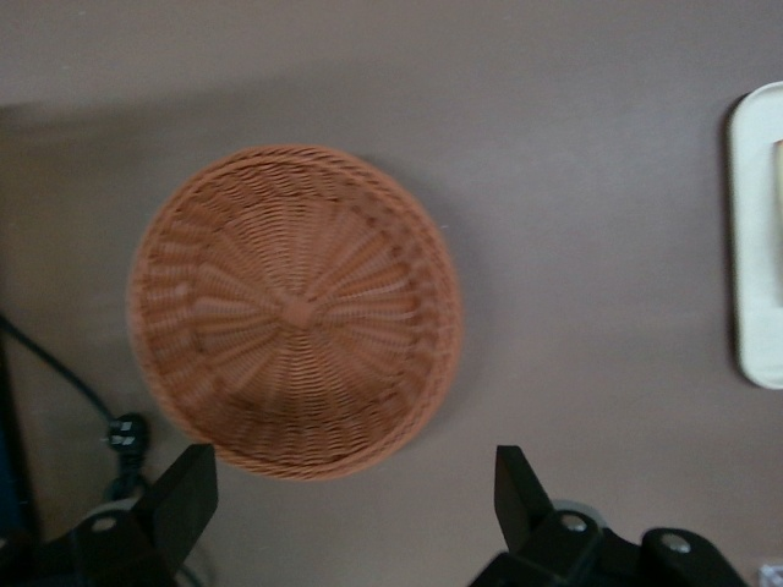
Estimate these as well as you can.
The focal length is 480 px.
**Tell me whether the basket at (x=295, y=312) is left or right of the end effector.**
left

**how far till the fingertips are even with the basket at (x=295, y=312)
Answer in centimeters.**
29.1

